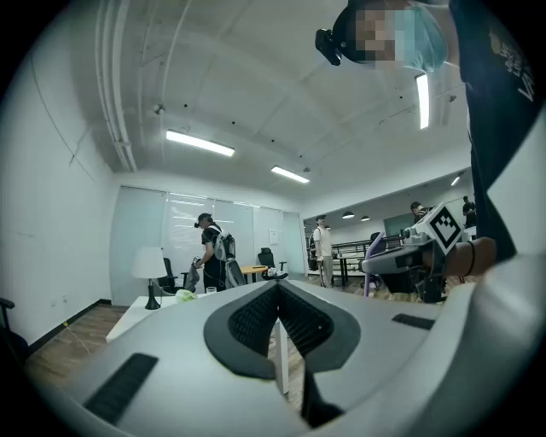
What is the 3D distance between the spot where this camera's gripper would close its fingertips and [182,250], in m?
2.91

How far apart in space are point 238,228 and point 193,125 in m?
2.54

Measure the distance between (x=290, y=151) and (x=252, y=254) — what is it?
301.7 cm

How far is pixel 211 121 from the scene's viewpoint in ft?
7.00

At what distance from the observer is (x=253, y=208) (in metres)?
3.57

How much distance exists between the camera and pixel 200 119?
6.559 ft

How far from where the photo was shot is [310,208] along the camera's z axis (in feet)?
15.38

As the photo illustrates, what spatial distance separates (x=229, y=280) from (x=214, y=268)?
0.804 feet

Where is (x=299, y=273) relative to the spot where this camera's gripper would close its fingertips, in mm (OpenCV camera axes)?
(878, 1827, 3988)

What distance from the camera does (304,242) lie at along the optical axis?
4562 mm

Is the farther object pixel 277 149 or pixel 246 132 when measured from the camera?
pixel 277 149

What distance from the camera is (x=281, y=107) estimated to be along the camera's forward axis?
210.1cm

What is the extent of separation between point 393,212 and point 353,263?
5.22 meters

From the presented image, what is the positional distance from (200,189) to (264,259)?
2321mm

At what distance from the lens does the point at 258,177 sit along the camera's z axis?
3.94 meters

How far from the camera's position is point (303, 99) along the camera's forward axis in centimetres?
193.2

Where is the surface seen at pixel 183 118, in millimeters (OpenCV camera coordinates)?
(-1723, -1920, 1797)

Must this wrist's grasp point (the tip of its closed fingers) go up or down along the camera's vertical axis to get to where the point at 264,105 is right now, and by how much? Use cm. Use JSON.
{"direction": "up", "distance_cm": 226.2}

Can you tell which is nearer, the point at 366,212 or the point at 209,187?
the point at 209,187

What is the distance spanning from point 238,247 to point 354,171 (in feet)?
13.80

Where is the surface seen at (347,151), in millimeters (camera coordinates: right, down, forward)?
(2229, -2007, 3314)

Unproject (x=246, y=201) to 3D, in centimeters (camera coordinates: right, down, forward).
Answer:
(-73.6, -47.1, 349.4)

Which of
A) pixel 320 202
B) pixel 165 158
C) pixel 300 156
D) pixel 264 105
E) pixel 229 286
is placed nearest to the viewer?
pixel 229 286

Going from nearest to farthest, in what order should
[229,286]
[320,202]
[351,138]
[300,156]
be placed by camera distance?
[229,286]
[351,138]
[300,156]
[320,202]

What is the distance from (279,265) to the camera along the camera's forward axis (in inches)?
142.63

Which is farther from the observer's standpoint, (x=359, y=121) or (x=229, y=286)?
(x=359, y=121)

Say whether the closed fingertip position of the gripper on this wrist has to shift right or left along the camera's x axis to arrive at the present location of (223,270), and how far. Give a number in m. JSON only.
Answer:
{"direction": "left", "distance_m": 0.645}
